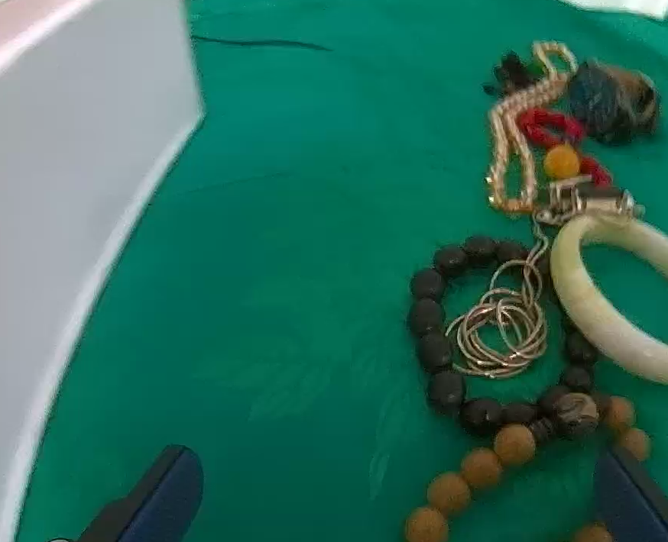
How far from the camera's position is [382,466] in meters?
0.12

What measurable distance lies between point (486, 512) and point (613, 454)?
0.04m

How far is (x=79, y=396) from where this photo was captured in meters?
0.14

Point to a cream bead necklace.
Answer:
[510,138]

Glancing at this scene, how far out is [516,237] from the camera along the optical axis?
176mm

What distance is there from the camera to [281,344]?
15.0cm

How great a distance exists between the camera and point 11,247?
12.1cm

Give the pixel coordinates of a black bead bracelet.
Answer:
[438,338]

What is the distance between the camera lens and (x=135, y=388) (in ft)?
0.47

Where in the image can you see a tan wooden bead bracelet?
(506,530)

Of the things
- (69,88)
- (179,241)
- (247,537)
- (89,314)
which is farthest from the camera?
(179,241)

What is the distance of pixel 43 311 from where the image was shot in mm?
137

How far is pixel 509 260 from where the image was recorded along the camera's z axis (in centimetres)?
16.2

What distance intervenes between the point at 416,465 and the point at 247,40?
1.002 ft

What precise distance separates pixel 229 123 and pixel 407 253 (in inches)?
5.01

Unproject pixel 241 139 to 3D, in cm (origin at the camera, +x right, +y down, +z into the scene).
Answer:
(-4.6, -6.5, 22.7)

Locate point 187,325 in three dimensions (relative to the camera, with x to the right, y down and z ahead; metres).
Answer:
(-0.050, 0.018, 0.157)

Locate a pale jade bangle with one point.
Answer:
(638, 300)

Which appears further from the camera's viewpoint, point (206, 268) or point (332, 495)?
point (206, 268)

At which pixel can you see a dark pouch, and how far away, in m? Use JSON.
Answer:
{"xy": [612, 101], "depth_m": 0.207}

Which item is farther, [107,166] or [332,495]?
[107,166]

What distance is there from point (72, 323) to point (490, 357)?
0.15 metres
